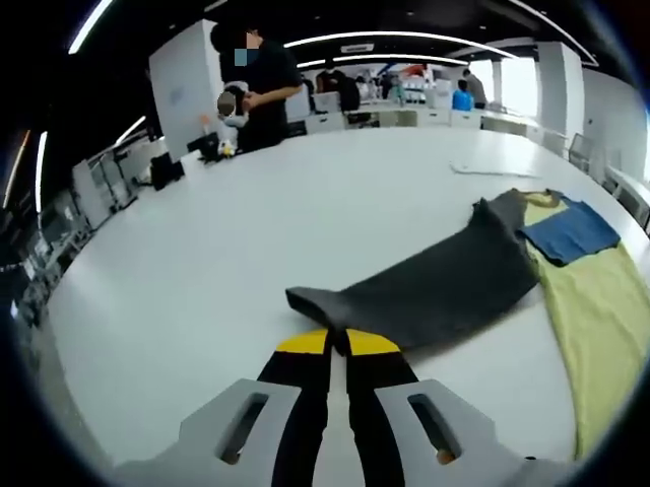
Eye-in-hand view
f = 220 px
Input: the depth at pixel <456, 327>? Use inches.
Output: Depth: 5.8 in.
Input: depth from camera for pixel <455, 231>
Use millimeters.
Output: Close to 255 mm.
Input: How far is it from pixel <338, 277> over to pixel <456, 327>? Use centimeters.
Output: Around 13.3 cm.
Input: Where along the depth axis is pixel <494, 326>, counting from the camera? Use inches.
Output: About 6.0 in from the camera.
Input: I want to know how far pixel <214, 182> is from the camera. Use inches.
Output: Depth: 25.6 in.
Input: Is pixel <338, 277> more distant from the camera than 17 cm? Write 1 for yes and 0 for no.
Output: 1
